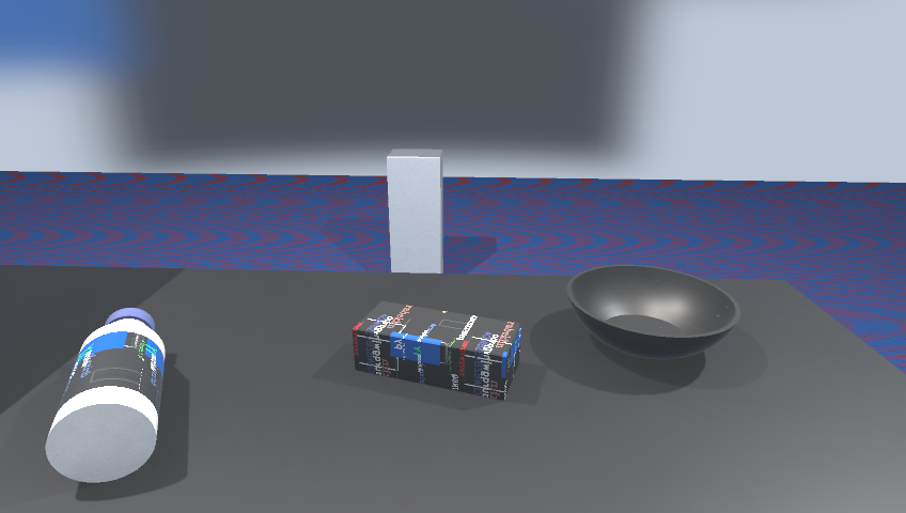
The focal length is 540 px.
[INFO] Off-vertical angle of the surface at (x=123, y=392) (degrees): 60 degrees
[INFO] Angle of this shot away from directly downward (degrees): 68 degrees
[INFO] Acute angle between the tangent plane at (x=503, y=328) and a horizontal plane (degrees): 0 degrees
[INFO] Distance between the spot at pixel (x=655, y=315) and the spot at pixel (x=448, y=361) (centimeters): 19cm
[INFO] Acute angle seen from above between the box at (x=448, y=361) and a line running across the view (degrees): 19 degrees
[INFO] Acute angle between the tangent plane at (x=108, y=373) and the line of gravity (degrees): 81 degrees
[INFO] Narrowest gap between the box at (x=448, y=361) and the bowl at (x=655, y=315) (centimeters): 4cm
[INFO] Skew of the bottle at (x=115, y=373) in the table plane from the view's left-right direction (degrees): 66 degrees
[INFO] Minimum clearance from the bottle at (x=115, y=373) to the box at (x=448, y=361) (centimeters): 11cm
